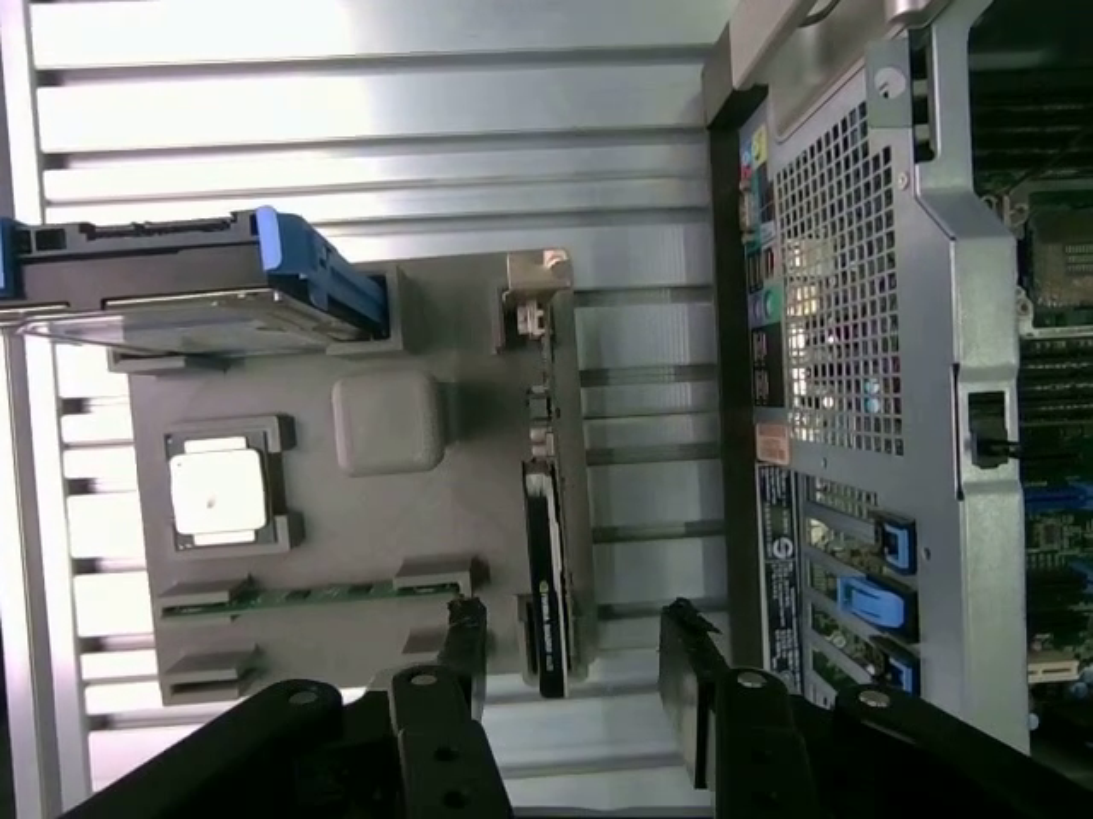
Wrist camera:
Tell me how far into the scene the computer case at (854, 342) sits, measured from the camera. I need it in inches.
Roughly 8.8 inches
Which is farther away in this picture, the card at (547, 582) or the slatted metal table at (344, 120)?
The slatted metal table
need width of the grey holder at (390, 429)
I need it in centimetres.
Roughly 3.0 centimetres
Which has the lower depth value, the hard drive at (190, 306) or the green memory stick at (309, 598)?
The hard drive
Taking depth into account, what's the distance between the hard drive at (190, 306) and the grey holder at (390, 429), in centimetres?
Roughly 6.4 centimetres
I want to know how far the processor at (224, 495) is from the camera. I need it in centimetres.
Roughly 31.1 centimetres
